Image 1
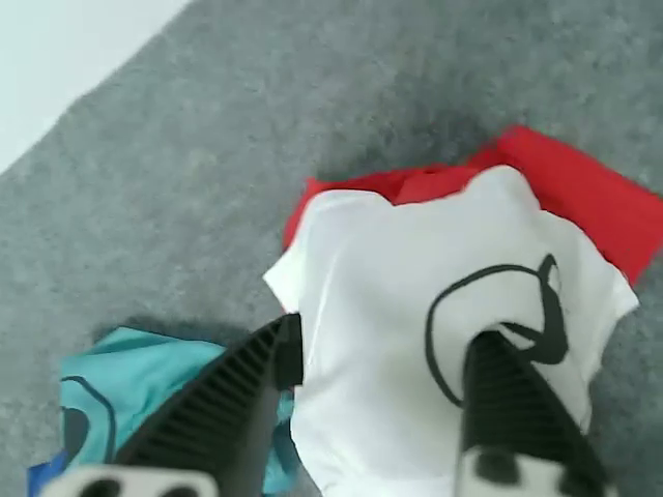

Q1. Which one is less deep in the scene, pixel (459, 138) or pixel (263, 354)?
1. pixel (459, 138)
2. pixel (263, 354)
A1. 2

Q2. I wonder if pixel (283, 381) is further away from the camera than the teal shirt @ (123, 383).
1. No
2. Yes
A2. 1

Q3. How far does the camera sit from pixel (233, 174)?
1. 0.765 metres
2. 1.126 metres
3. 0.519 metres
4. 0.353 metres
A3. 4

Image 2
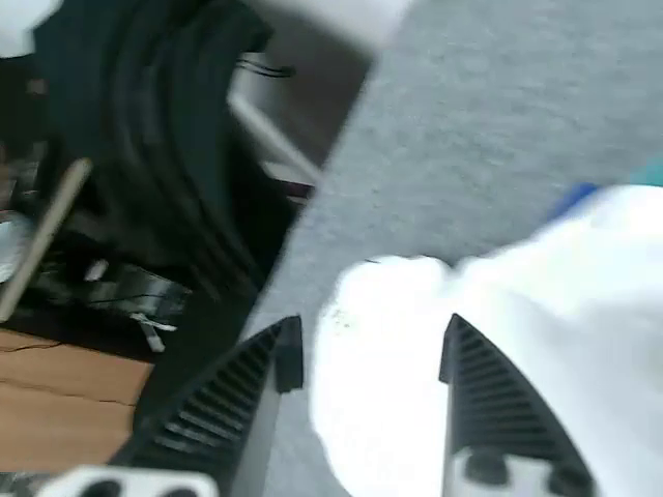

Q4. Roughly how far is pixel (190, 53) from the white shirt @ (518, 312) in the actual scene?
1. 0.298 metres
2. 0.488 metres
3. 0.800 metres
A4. 2

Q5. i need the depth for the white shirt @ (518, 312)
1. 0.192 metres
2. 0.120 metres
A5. 1

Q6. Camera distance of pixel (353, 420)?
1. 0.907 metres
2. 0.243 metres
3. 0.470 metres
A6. 2

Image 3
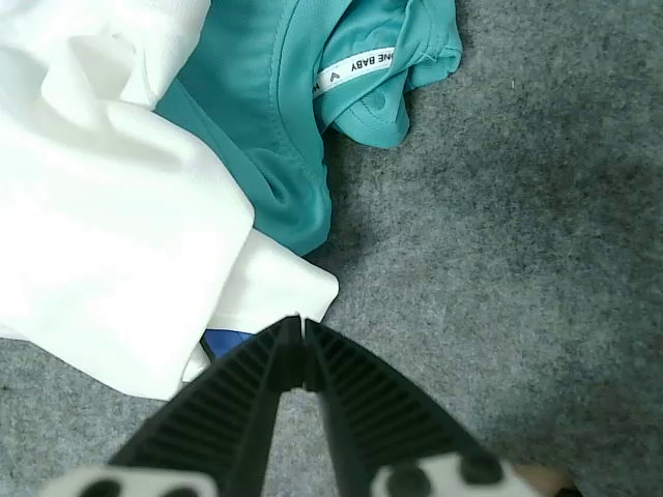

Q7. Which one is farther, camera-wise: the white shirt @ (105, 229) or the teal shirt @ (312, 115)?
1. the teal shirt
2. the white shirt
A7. 1

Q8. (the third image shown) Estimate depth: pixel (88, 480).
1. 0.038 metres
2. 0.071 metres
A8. 2

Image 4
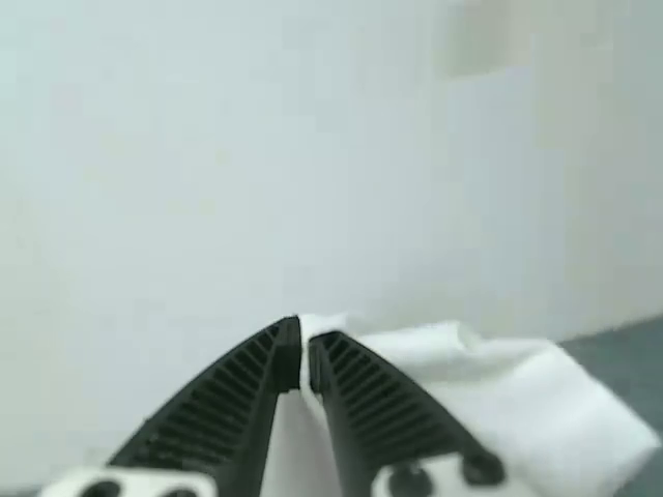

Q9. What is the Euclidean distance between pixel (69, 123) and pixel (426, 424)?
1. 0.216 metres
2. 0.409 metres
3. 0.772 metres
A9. 2

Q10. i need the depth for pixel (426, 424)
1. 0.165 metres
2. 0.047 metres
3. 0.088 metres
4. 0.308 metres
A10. 3

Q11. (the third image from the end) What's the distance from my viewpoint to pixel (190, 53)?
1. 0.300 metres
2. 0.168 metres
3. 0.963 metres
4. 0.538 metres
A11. 4

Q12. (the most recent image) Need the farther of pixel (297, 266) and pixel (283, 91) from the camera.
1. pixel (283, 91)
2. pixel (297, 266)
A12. 2

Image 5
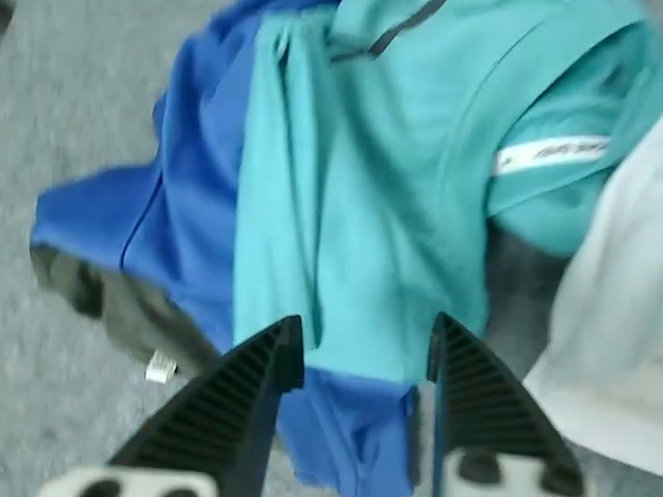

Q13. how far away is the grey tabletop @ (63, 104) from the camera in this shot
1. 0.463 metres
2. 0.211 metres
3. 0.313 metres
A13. 3

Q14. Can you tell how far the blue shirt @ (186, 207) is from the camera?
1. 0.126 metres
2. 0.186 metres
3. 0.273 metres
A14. 2

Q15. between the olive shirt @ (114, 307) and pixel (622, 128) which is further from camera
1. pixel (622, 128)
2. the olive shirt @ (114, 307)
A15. 2

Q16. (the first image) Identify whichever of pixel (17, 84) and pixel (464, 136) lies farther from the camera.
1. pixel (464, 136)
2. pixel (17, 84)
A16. 2

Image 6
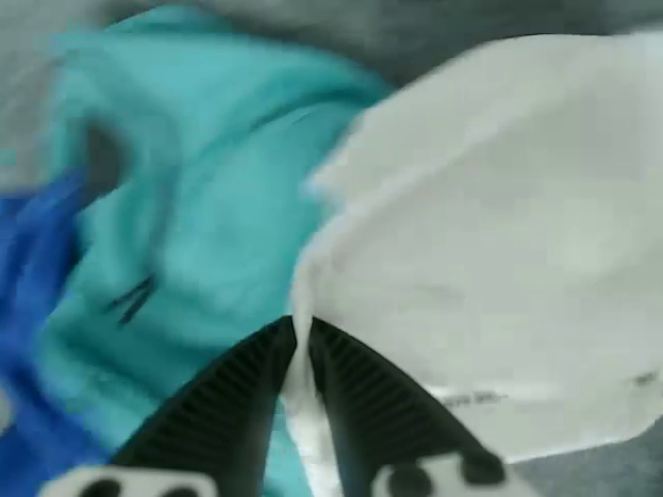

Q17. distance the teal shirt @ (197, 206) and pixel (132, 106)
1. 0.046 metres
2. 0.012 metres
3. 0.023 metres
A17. 1

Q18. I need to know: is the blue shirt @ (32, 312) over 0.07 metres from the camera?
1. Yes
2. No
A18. 1

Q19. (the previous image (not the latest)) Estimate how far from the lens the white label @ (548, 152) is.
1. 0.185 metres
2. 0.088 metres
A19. 1

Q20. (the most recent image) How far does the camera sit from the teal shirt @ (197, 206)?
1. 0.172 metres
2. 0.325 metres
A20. 1

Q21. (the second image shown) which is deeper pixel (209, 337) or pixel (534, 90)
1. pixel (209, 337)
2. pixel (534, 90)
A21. 1

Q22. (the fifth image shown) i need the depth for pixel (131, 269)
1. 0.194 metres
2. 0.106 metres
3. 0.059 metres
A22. 1

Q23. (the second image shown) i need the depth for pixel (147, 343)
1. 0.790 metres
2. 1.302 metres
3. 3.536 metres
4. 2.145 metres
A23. 2

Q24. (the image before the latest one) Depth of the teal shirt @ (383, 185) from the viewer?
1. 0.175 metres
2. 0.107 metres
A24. 1

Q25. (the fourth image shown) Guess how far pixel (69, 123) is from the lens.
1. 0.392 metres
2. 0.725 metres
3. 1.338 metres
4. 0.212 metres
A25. 1

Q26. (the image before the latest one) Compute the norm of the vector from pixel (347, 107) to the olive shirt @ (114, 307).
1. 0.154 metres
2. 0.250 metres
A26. 1

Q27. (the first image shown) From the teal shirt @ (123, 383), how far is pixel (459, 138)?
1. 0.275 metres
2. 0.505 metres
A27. 1

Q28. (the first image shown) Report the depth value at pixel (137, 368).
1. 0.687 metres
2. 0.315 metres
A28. 2

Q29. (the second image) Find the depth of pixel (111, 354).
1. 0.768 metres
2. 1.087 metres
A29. 2

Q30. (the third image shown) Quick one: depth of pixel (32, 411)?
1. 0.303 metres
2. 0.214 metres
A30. 1

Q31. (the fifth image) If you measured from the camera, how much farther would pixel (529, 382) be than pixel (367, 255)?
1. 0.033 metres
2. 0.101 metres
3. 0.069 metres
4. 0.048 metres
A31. 1

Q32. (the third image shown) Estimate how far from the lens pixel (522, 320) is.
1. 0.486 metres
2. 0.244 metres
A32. 2

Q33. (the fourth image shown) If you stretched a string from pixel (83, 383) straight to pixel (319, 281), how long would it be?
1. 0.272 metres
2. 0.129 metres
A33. 1

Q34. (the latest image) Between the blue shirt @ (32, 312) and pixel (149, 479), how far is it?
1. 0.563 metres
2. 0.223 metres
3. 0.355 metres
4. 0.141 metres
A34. 4

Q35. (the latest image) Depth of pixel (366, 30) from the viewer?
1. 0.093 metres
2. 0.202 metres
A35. 2

